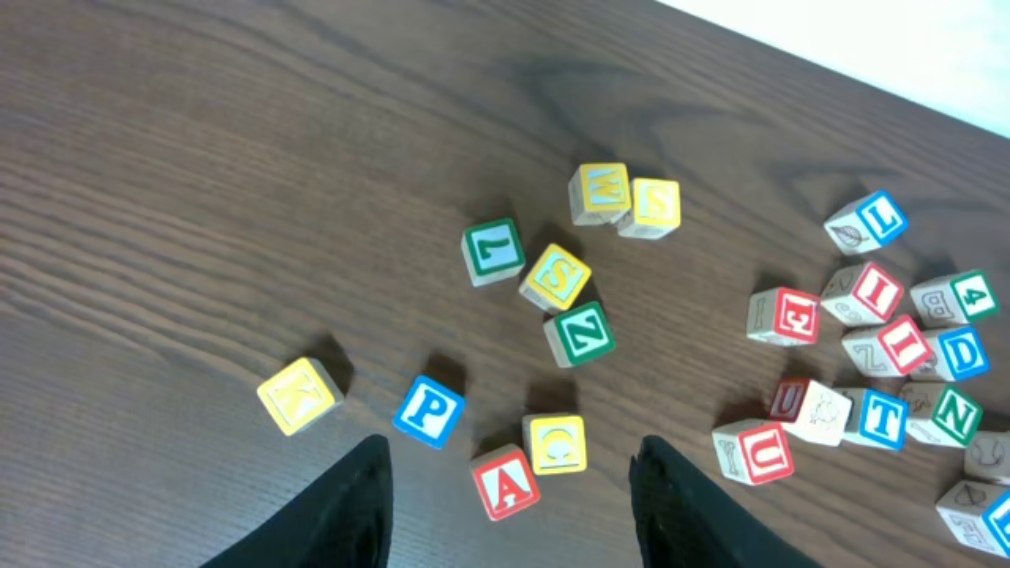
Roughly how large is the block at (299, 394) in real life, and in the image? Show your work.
True span ≈ 3.4 cm
Opposite edges: (269, 414), (327, 376)
Apparent span = √((327 − 269)² + (414 − 376)²) = 69 px
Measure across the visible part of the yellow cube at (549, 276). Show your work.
True span ≈ 2.9 cm
Opposite edges: (534, 266), (576, 294)
Apparent span = √((576 − 534)² + (294 − 266)²) = 50 px
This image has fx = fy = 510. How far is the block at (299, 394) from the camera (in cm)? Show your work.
Depth = focal length × true span ÷ apparent span = 510 × 3.4 ÷ 69 = 25.1 cm
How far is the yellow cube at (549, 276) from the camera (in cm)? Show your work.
Depth = focal length × true span ÷ apparent span = 510 × 2.9 ÷ 50 = 29.6 cm
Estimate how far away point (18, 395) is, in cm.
27.6
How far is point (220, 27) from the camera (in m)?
0.332
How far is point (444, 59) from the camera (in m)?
0.350
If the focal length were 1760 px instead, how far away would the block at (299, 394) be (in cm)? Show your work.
Depth = focal length × true span ÷ apparent span = 1760 × 3.4 ÷ 69 = 86.7 cm
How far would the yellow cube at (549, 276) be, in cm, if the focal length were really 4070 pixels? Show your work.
Depth = focal length × true span ÷ apparent span = 4070 × 2.9 ÷ 50 = 236.1 cm
